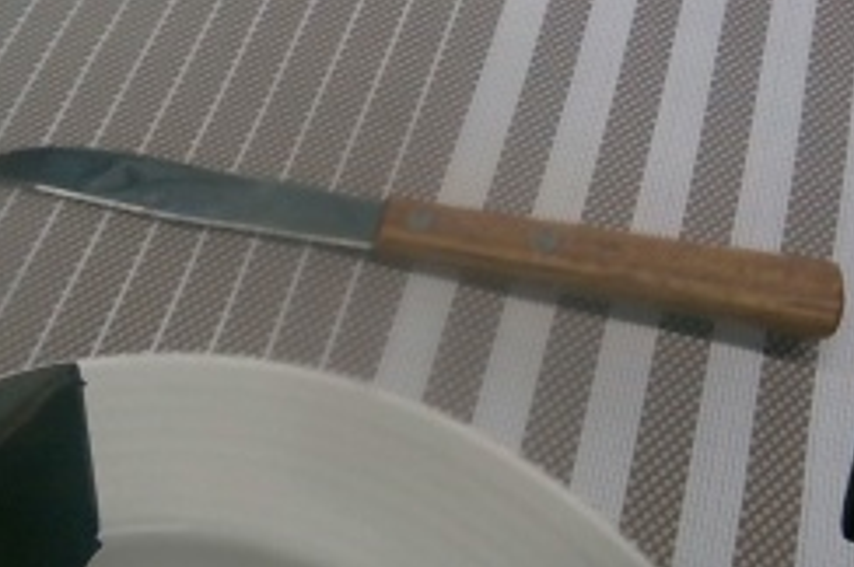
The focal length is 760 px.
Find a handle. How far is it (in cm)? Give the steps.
Location: (778, 292)
Opposite edges: (380, 235), (841, 302)
Span in the image = sqrt((841 - 380)^2 + (302 - 235)^2) = 466 px
True span: about 9.5 cm
Depth = focal length * true span / span in the image = 760 * 9.5 / 466 = 15.5 cm
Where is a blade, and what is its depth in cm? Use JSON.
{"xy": [124, 180], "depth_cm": 18.7}
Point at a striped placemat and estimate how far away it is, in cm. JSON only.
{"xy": [663, 85], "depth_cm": 19.2}
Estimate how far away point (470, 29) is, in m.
0.20
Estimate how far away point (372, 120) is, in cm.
19.2
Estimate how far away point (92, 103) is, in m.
0.20
